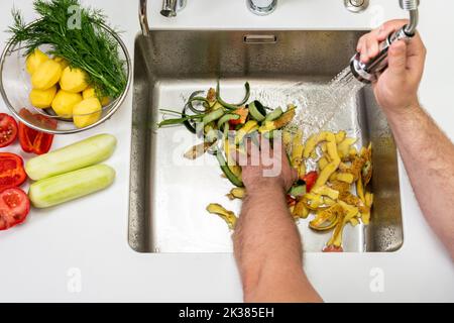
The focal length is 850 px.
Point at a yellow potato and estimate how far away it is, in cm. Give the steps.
Location: (66, 103)
Endpoints: (55, 112), (78, 93)
Size in pixels = √((78 - 55)² + (112 - 93)²) = 30 px
Physical size ≈ 5.3 cm
Depth = focal length · physical size / size in pixels = 850 · 5.3 / 30 = 150.2 cm
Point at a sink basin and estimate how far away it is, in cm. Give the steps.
Location: (201, 180)
Endpoints: (132, 133), (388, 133)
Size in pixels = 388 - 132 = 256 px
Physical size ≈ 51.6 cm
Depth = focal length · physical size / size in pixels = 850 · 51.6 / 256 = 171.3 cm
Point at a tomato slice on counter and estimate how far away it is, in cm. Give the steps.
Location: (34, 135)
Endpoints: (29, 111), (38, 153)
Size in pixels = √((38 - 29)² + (153 - 111)²) = 43 px
Physical size ≈ 7.9 cm
Depth = focal length · physical size / size in pixels = 850 · 7.9 / 43 = 156.2 cm
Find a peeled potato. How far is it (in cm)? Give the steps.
Location: (87, 112)
Endpoints: (75, 124), (98, 101)
Size in pixels = √((98 - 75)² + (124 - 101)²) = 33 px
Physical size ≈ 5.9 cm
Depth = focal length · physical size / size in pixels = 850 · 5.9 / 33 = 152.0 cm
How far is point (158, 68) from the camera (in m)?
1.756
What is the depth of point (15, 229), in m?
1.515
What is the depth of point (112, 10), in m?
1.642
